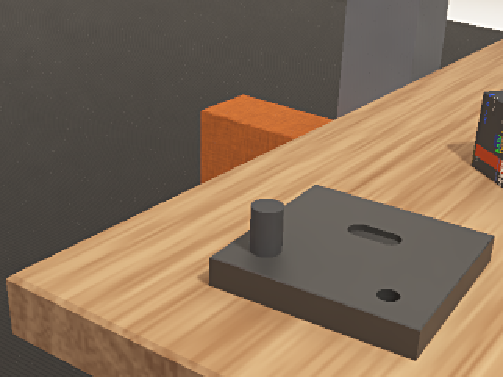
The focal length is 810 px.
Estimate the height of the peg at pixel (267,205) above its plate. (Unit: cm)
2.0 cm
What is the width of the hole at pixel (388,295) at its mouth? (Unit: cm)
0.9 cm
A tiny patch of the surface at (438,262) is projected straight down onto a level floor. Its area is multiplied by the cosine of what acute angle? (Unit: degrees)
0°
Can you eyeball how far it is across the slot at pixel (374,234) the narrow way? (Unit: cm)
1.1 cm
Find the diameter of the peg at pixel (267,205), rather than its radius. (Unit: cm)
1.3 cm
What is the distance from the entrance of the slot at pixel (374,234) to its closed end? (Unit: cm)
0.3 cm
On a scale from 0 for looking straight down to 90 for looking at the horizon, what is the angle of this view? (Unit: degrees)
65°
